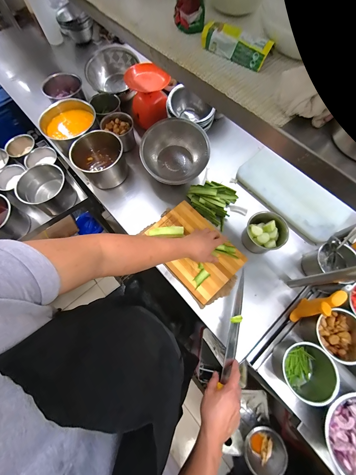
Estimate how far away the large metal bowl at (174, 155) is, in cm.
66.4
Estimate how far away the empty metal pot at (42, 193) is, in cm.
75.2
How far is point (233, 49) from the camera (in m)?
0.292
